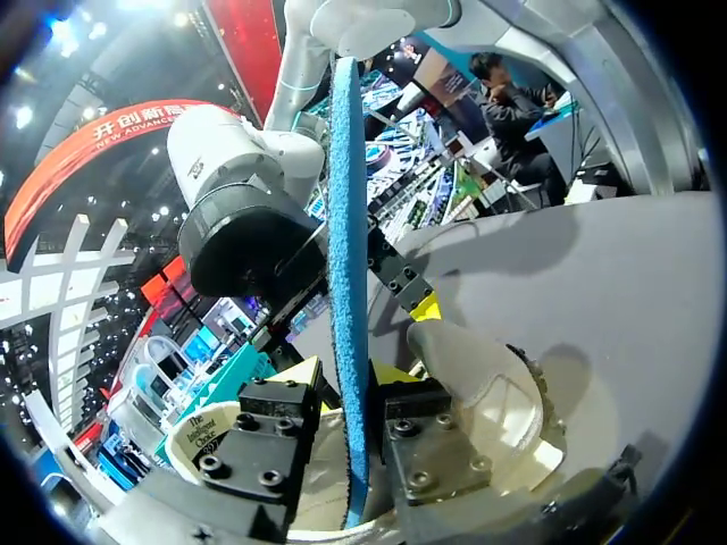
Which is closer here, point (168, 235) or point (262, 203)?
point (262, 203)

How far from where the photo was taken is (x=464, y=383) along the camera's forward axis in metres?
0.077

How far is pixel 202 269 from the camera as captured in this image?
0.107 m

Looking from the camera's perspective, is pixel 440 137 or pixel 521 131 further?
pixel 440 137

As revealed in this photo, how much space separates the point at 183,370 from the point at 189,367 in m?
0.179

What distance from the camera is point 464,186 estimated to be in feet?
7.404

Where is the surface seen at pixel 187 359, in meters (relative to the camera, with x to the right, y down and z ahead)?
(-4.052, 2.122, 4.510)

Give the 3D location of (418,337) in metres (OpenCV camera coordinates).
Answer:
(0.026, 0.027, 0.095)

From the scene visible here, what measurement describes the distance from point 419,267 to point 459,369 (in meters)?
0.471

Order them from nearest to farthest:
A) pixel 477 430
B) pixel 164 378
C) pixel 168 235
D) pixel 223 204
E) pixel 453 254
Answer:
pixel 477 430
pixel 223 204
pixel 453 254
pixel 164 378
pixel 168 235

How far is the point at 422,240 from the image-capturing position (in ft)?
2.266

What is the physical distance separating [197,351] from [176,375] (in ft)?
3.135

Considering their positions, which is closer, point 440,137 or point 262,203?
point 262,203

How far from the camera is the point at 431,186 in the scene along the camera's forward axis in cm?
230.8

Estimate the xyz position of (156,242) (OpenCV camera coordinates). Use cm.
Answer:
(-550.7, -81.3, 492.7)

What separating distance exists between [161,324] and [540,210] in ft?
24.710

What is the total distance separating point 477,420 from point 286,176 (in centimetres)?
29.2

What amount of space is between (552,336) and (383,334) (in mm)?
293

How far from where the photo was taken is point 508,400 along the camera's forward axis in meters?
0.068

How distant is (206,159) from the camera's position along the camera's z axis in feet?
0.527

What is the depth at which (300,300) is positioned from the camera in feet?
0.576

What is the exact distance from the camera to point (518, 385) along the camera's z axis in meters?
0.071

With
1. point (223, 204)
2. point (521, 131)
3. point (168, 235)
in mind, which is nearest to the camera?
point (223, 204)
